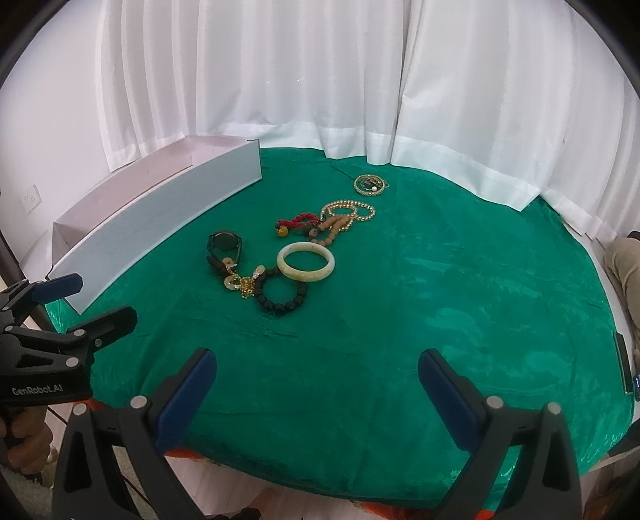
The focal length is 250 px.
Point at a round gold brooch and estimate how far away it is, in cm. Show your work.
Pixel: (370, 184)
Edge pixels: (353, 183), (386, 187)
Apparent span = √((386 - 353)² + (187 - 183)²) = 33 px
Real span ≈ 7.2 cm
Distance from the camera = focal length · real span / apparent span = 250 · 7.2 / 33 = 54.5 cm
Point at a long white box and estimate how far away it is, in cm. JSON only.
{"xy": [160, 218], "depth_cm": 35.6}
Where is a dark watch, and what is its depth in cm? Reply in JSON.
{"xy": [225, 243], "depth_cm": 34.9}
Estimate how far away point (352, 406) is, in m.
0.211
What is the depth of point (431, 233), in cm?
40.3
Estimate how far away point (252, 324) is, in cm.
27.2
